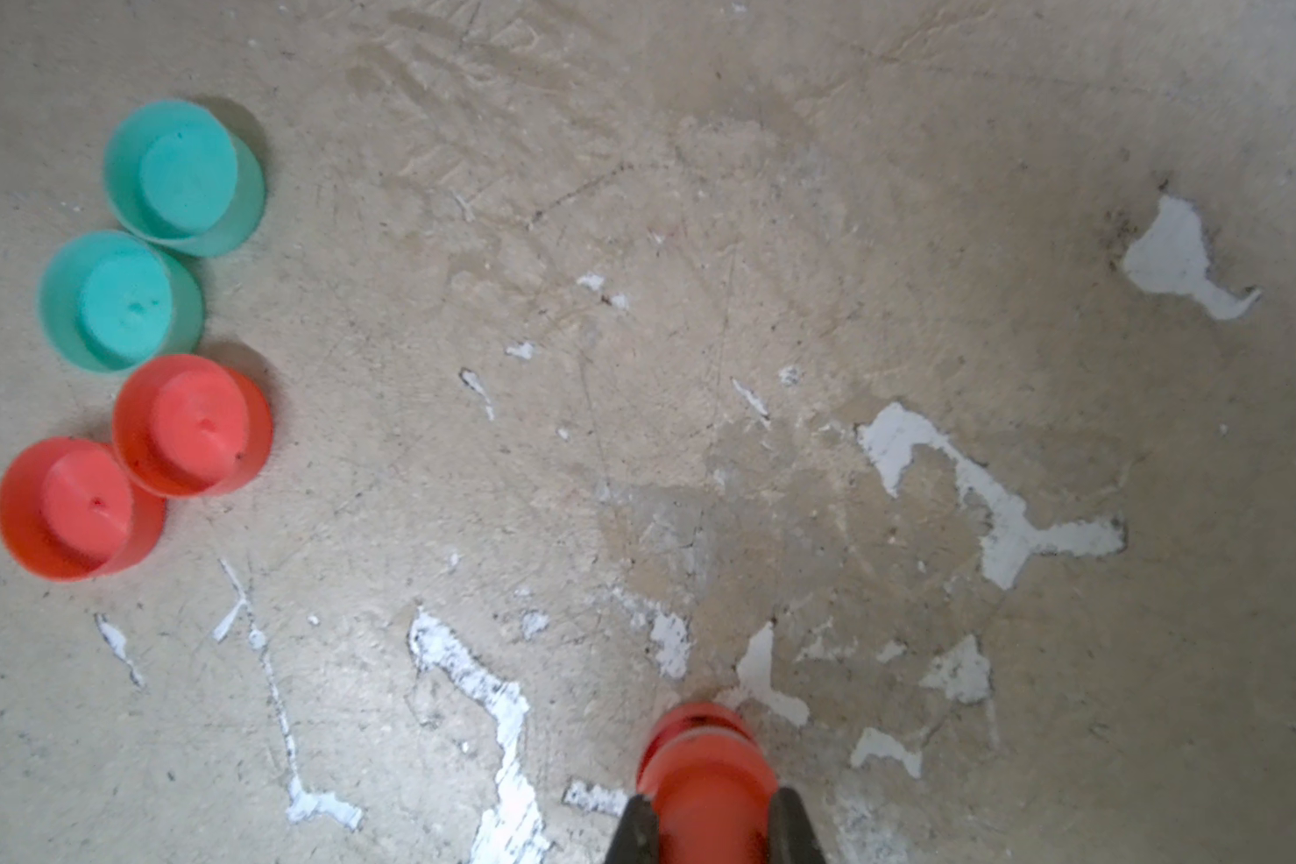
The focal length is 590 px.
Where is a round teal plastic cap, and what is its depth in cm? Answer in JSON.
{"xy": [183, 176], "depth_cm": 11.9}
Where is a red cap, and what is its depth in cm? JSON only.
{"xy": [189, 417], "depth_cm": 12.1}
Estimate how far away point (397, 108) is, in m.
0.124
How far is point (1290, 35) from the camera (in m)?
0.132
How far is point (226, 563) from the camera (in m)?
0.123
